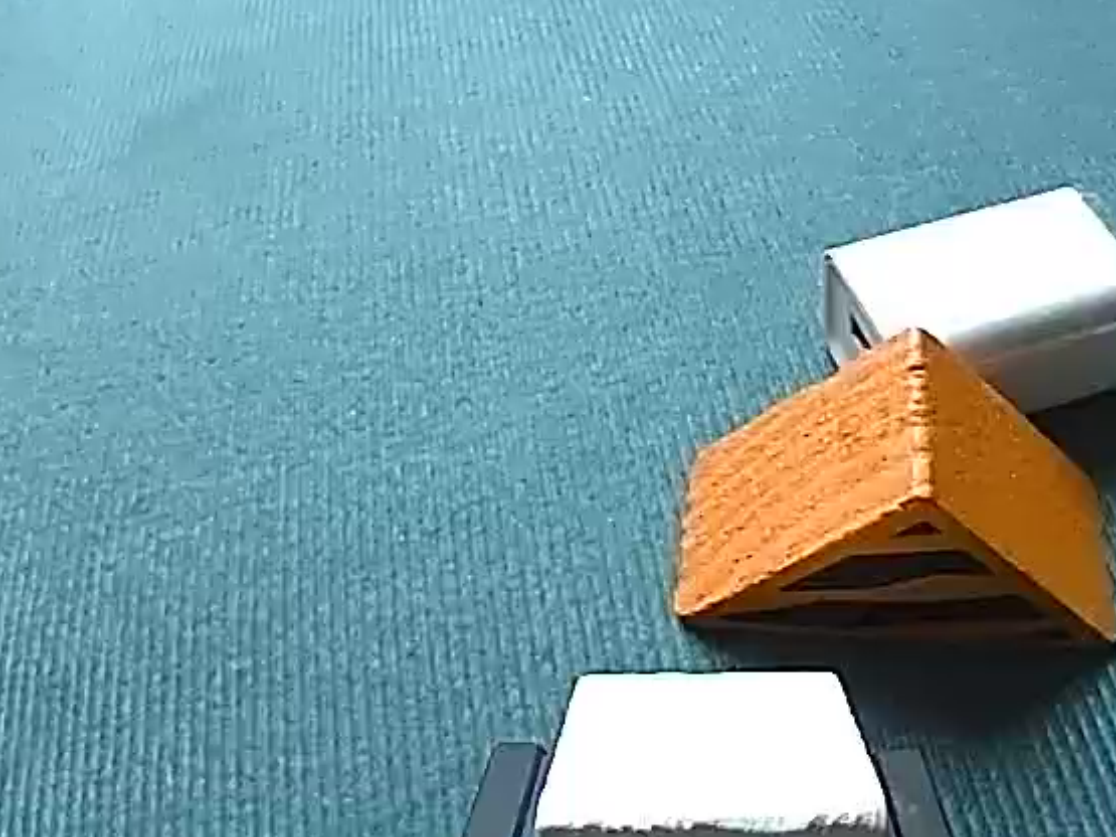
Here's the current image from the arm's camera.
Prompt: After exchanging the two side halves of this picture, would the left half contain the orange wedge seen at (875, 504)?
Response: yes

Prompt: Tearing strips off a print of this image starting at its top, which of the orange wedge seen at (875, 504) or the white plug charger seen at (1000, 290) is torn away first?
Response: the white plug charger

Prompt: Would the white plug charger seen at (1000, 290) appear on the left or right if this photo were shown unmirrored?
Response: right

